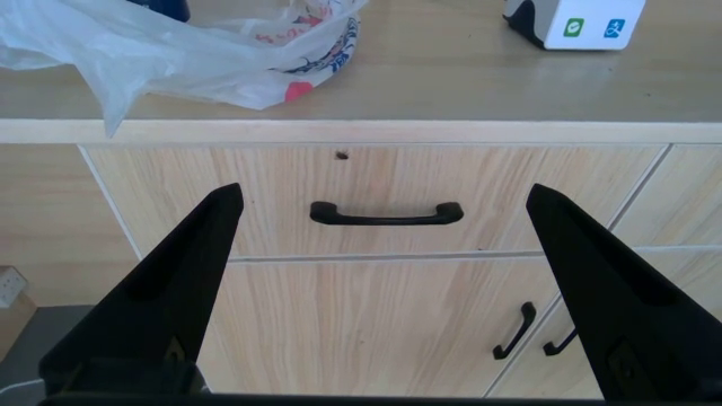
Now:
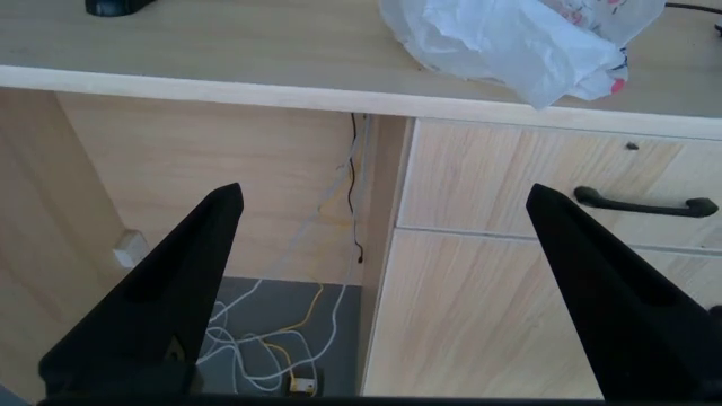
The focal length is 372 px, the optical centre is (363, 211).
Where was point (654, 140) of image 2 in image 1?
[363, 147]
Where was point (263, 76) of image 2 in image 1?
out of view
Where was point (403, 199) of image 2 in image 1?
[126, 231]
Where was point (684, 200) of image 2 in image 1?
[434, 205]
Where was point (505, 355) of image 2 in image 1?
[349, 373]
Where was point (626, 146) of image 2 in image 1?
[336, 155]
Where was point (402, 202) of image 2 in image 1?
[128, 235]
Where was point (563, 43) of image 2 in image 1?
[107, 53]
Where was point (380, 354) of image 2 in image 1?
[219, 386]
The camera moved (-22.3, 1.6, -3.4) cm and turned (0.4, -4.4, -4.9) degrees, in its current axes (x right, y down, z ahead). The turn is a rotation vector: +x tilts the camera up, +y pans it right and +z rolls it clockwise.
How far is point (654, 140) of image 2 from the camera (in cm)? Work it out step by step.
Match in image 1: (363, 147)
Lens distortion: small
Corrected for the turn = (363, 147) rotated by (-0.4, 4.4, 4.9) degrees = (397, 151)
Shift in x = 397 - 654 = -257 px
Pixels from centre = 397 - 363 = 34 px
Depth = (focal length × move right - pixels from centre × move ahead) / shift = (372 × (-22.3) - 34 × (-3.4)) / (-257) = (-8295.6 - (-115.6)) / (-257) = -8180 / (-257) = 31.8 cm
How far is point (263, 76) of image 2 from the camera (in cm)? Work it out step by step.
Match in image 1: out of view, so can't triangulate
Depth by eye ≈ 30.5 cm
